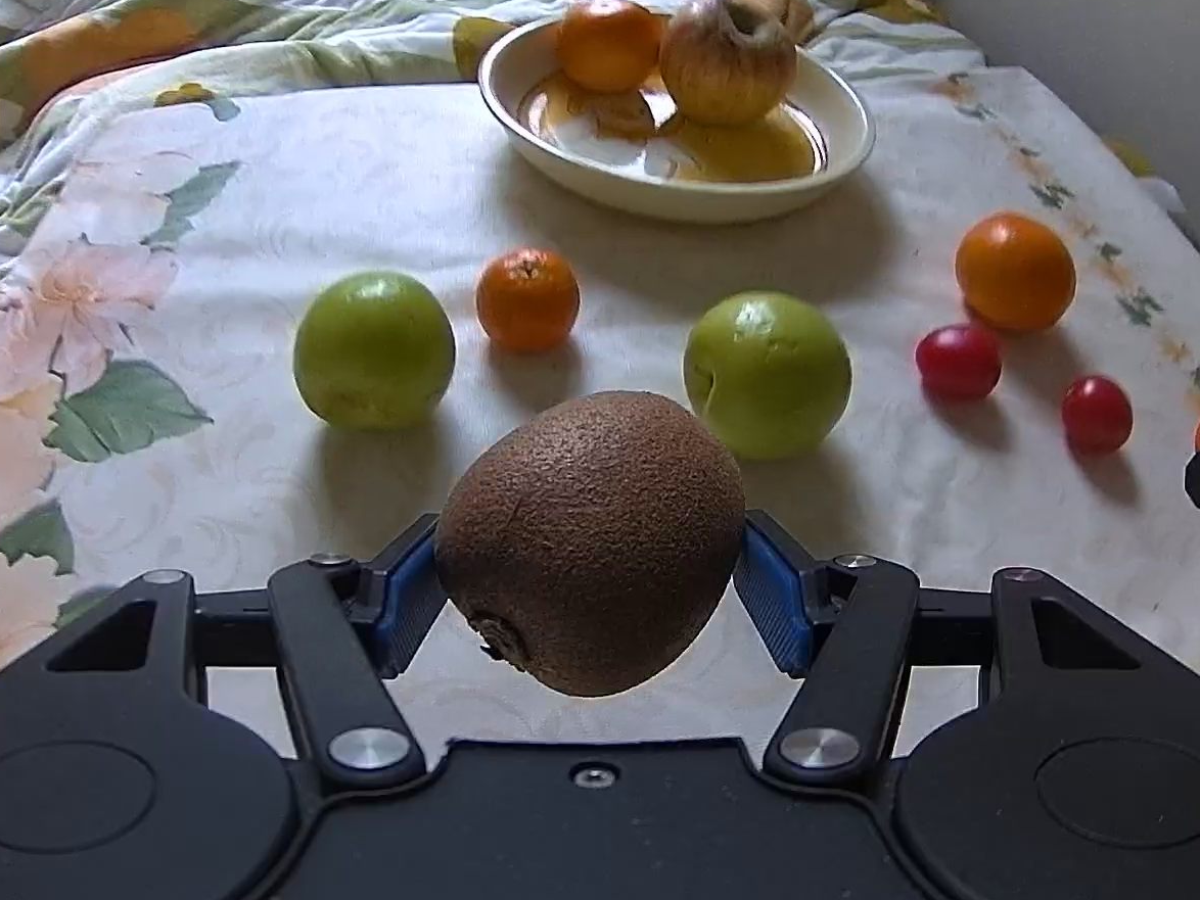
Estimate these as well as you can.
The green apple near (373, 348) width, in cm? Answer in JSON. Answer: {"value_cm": 5.0}
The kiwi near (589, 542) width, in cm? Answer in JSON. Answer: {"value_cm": 5.3}
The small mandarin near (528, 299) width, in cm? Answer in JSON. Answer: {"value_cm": 3.6}
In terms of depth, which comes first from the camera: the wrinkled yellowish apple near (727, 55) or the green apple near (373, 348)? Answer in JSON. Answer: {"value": "green apple"}
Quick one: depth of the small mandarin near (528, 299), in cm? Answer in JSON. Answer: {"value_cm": 25.7}
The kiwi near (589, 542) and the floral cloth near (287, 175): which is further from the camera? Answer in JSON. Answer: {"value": "floral cloth"}
